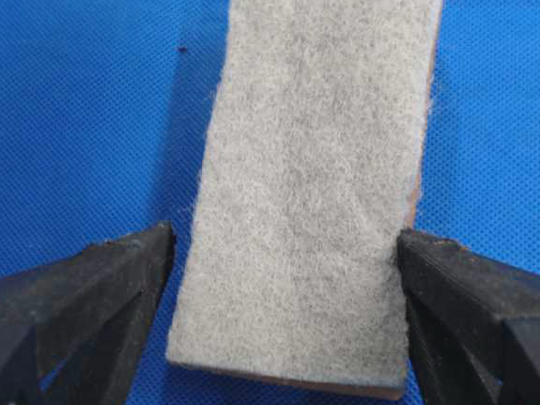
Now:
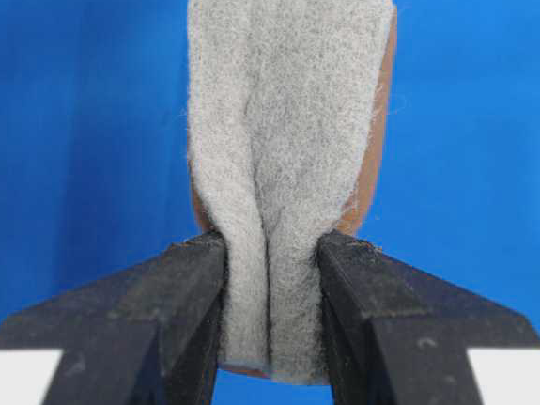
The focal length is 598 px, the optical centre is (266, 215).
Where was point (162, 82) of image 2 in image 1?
out of view
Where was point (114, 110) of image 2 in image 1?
out of view
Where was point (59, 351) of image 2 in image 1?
moved
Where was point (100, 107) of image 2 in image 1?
out of view
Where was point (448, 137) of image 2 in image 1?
out of view
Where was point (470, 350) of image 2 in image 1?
moved
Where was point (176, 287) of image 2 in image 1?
on the gripper
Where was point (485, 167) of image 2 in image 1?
out of view
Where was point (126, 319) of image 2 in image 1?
on the gripper
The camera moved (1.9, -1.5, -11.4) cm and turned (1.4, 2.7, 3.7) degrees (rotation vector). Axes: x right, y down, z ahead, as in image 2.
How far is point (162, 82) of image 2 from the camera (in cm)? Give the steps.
In image 1: out of view, so can't triangulate
Estimated depth ≈ 28.7 cm
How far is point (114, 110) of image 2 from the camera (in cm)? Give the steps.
In image 1: out of view, so can't triangulate
Estimated depth ≈ 28.9 cm
